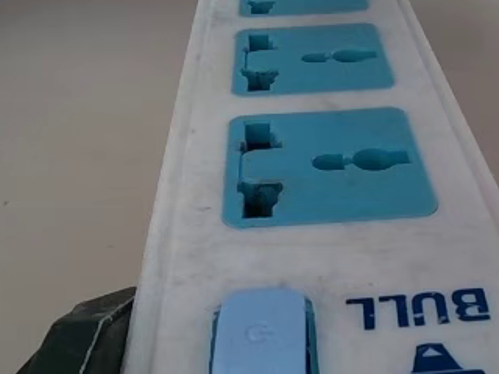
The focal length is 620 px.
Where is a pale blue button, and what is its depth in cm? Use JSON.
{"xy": [258, 356], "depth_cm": 6.9}
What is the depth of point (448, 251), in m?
0.083
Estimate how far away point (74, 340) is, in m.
0.074
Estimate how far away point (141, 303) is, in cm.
8.0
